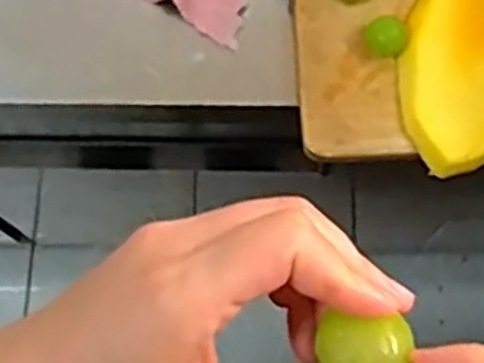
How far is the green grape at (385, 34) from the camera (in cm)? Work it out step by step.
Edges: (362, 36), (408, 36)
Real span ≈ 3.1 cm
Apparent span = 408 - 362 = 46 px
Focal length ≈ 840 px
Depth = focal length * real span / apparent span = 840 * 3.1 / 46 = 56.6 cm
